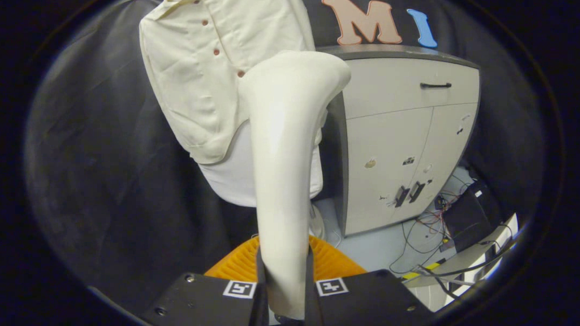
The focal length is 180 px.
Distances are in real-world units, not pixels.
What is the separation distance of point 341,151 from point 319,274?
0.380 meters

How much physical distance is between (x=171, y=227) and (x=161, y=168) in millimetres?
256

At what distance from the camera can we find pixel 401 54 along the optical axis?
235 mm

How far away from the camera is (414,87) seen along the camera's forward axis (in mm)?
283

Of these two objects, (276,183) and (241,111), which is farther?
(241,111)

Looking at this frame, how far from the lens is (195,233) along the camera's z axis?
0.595 m

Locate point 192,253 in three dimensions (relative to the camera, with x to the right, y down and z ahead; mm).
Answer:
(-404, 431, 559)

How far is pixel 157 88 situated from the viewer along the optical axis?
32.3 centimetres

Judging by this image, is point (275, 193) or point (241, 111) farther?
point (241, 111)

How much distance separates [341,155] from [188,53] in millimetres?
471

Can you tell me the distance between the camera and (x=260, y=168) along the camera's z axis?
0.105m

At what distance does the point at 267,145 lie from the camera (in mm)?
103

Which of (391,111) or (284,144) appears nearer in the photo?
(284,144)

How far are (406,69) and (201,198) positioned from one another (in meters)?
0.822

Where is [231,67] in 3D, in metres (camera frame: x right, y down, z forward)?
(-0.116, -0.219, 0.289)

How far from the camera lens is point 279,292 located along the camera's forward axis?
0.089 m

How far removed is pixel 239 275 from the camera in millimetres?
79

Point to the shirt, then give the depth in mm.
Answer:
(207, 61), 280 mm
